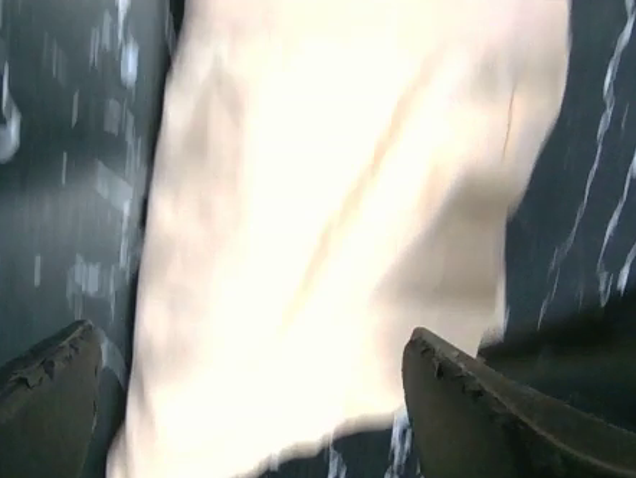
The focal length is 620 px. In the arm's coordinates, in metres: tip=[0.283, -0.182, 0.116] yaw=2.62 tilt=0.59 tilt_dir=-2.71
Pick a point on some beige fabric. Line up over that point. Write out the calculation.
Beige fabric: pixel (370, 75)
Going straight down, the gripper lands at: (159, 217)
Gap right in the picture ≈ 0.084 m
Gap up in the picture ≈ 0.047 m
Picture right, in the arm's axes = (cos(yaw), sin(yaw)) = (cos(2.62), sin(2.62)) = (-0.867, 0.498)
Picture up, in the arm's axes = (-sin(yaw), cos(yaw)) = (-0.498, -0.867)
Move = gap right × picture right + gap up × picture up = 0.084 × (-0.867, 0.498) + 0.047 × (-0.498, -0.867) = (-0.096, 0.001) m
New position = tip + move = (0.283, -0.182) + (-0.096, 0.001) = (0.187, -0.181) m
Distance to move = √((-0.096)² + 0.001²) = 0.096 m
Lined up before moving (within 0.02 m)? 0.096 ≥ 0.02, so no
